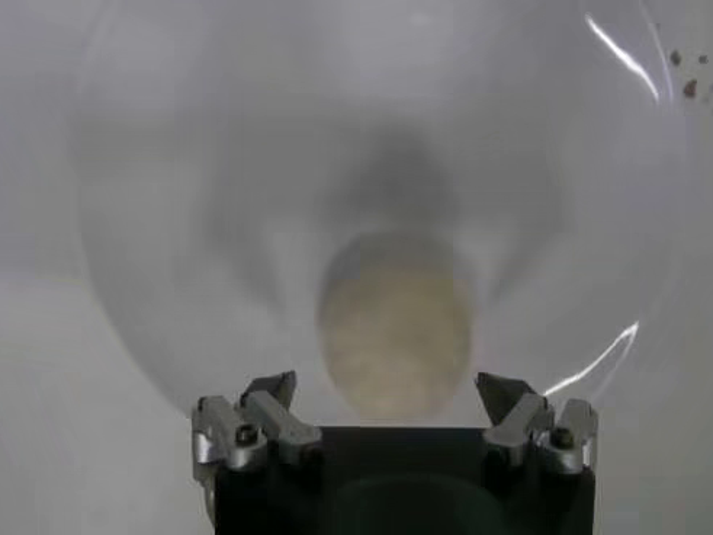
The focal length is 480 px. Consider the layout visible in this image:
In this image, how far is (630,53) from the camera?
0.257 meters

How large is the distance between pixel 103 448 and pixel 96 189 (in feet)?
0.464

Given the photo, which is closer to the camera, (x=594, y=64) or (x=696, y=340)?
(x=594, y=64)

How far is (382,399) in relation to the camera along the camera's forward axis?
268mm

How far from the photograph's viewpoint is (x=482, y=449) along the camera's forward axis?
15.2 cm

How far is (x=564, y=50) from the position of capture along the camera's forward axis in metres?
0.258

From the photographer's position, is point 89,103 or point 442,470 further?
point 89,103

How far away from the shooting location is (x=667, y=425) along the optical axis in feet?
0.977

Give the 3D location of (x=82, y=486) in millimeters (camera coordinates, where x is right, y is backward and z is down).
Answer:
(-152, -264, 121)

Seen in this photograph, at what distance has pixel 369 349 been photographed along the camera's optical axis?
0.265 metres

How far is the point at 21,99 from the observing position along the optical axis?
24.4 centimetres

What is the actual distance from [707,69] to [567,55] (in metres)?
0.094

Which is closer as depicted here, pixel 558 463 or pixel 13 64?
pixel 558 463

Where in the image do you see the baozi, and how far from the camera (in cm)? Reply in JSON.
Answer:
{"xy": [394, 326], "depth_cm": 26.6}

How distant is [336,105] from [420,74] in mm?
49

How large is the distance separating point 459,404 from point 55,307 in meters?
0.230

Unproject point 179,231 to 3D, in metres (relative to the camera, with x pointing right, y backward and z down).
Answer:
(-0.092, -0.249, -0.018)

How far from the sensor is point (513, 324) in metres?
0.278
